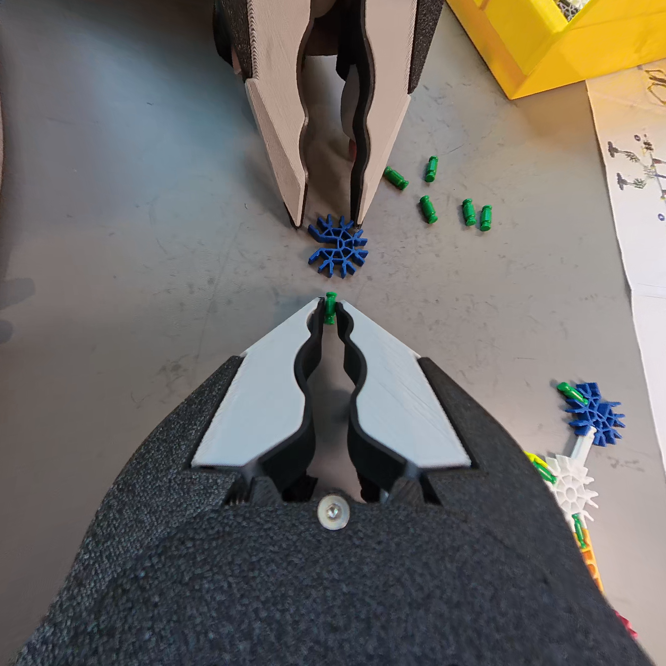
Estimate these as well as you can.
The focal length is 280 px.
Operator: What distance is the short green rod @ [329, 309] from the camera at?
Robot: About 14.8 cm.
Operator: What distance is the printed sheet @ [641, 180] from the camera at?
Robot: About 23.7 cm.
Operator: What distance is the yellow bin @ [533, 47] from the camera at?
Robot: About 18.3 cm.
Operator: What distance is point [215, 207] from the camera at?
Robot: About 15.8 cm.
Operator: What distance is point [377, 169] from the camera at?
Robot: About 14.9 cm.
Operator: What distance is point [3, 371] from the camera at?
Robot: About 12.2 cm.
